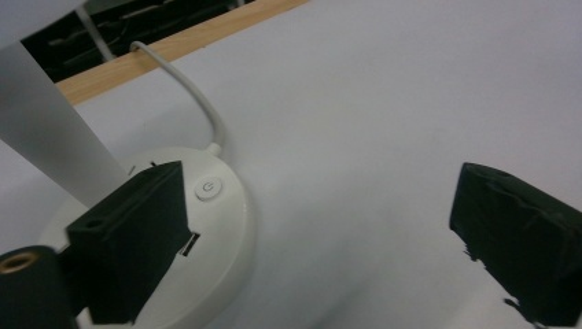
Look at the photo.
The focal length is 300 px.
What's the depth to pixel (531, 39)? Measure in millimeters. about 291 mm
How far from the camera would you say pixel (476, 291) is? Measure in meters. about 0.157 m
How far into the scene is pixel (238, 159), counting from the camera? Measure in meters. about 0.226 m
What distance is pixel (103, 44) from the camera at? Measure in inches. about 62.6 in
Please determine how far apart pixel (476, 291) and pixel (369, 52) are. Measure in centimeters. about 23.0 cm
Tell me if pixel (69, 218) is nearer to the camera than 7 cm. no
